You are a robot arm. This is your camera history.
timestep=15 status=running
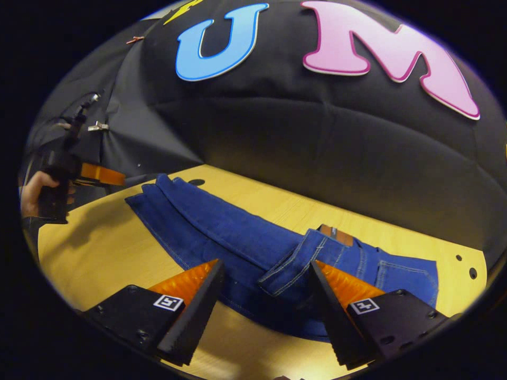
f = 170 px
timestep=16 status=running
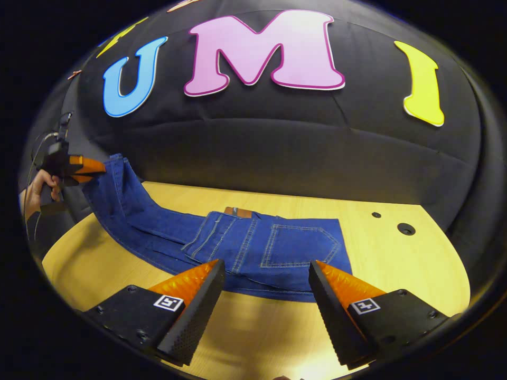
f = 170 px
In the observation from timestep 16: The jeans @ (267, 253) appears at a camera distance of 26.8cm.
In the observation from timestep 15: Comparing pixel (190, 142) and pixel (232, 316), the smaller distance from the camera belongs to pixel (232, 316).
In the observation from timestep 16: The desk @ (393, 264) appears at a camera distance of 20.4cm.
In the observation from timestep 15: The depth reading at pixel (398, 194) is 26.1cm.
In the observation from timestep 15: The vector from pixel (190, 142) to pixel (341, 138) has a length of 54.6cm.
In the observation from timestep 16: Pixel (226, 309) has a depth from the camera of 18.1cm.
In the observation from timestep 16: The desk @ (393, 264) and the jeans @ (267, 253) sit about 24.8cm from each other.
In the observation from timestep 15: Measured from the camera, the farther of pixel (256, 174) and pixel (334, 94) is pixel (256, 174).
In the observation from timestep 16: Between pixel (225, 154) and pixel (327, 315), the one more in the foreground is pixel (327, 315).
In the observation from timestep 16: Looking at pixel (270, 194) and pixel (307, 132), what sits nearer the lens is pixel (307, 132).
